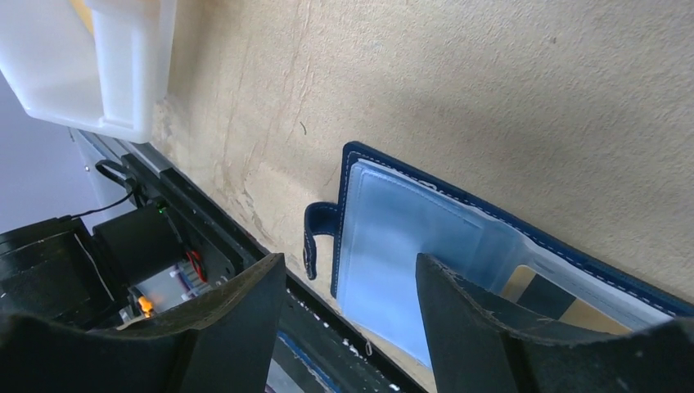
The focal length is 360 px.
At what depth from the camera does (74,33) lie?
9.63 inches

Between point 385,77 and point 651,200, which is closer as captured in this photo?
point 651,200

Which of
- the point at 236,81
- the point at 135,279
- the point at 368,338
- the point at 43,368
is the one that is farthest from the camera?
the point at 135,279

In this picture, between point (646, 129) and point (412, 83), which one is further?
point (412, 83)

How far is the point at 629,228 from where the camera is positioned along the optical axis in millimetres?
101

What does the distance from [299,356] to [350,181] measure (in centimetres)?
19.8

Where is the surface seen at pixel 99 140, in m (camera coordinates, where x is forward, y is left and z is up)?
(0.435, 0.315, 0.076)

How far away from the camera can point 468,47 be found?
11.0 cm

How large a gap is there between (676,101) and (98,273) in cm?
34.4

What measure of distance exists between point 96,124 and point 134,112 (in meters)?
0.03

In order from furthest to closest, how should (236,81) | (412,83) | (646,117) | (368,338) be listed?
1. (368,338)
2. (236,81)
3. (412,83)
4. (646,117)

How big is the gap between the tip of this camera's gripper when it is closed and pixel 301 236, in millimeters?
80

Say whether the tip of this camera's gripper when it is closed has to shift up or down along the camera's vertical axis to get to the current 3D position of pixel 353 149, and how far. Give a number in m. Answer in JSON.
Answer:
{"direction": "up", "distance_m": 0.049}

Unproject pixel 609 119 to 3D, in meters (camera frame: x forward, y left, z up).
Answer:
(0.094, -0.068, 0.022)

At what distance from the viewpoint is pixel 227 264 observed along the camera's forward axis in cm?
29.0

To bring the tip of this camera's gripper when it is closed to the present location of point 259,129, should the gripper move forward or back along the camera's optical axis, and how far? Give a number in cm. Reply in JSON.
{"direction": "forward", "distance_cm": 5.5}

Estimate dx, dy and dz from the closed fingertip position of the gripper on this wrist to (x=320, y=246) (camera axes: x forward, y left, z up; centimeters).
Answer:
(6.5, 1.8, 0.0)

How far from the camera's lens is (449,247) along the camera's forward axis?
0.451ft

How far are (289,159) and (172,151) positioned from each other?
0.16 metres

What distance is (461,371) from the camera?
84 mm

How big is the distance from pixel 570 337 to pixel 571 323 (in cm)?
6.1

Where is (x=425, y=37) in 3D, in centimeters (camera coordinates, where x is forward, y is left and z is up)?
(11.8, -2.4, 5.5)

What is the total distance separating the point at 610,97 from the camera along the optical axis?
0.301 feet

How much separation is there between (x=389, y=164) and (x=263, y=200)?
114 mm

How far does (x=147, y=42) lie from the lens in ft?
0.57

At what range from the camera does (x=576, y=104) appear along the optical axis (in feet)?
0.32

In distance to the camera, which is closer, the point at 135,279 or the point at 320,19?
the point at 320,19
